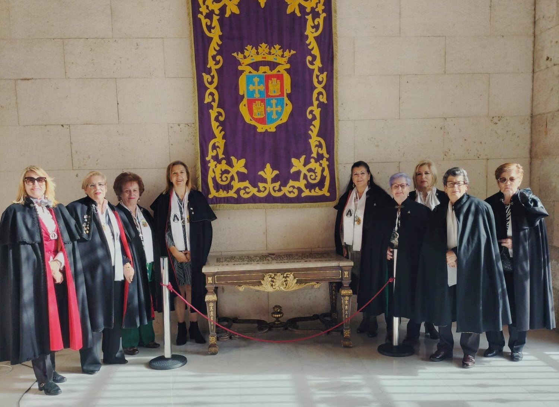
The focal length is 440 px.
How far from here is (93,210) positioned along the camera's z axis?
3.49 metres

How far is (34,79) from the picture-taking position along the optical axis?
4211 millimetres

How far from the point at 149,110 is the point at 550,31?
4030mm

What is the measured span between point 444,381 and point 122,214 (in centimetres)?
290

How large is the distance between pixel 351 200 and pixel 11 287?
9.48 ft

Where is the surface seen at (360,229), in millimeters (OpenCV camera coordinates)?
(764, 251, 4121)

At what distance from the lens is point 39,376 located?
3199 millimetres

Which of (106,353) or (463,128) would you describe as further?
(463,128)

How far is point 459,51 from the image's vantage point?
453 centimetres

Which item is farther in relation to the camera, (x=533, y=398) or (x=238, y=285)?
(x=238, y=285)

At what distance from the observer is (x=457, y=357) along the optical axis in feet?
12.1

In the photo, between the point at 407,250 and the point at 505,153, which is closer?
the point at 407,250

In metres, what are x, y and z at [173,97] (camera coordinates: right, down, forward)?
(-1.06, -1.06, 4.35)

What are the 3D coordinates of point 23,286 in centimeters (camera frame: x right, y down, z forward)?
(-179, 58, 304)

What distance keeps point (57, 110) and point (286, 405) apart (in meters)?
3.44

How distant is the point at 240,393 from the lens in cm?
314

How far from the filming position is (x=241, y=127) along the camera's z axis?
438 centimetres

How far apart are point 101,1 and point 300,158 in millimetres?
2451

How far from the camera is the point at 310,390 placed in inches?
124

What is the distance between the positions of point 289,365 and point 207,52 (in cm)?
302

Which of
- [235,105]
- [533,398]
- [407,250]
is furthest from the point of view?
[235,105]

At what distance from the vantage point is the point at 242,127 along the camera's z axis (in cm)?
438

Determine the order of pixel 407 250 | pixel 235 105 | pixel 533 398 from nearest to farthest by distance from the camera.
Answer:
pixel 533 398
pixel 407 250
pixel 235 105
